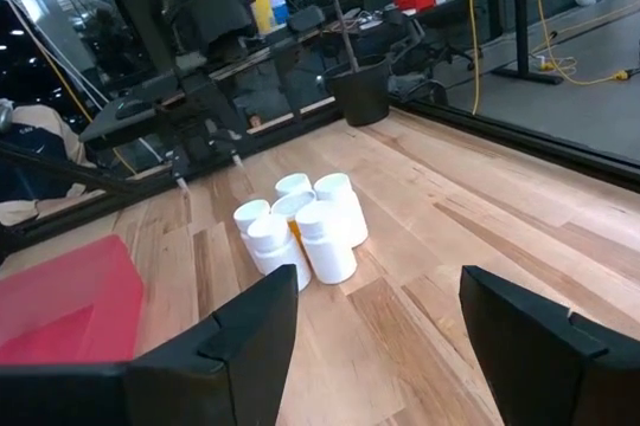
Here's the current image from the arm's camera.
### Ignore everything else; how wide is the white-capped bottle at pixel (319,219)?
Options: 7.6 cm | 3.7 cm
3.7 cm

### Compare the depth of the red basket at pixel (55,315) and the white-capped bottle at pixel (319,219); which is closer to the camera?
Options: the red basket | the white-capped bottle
the white-capped bottle

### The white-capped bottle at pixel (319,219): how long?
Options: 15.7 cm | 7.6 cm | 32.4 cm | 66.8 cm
7.6 cm

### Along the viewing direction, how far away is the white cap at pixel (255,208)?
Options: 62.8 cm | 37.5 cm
37.5 cm

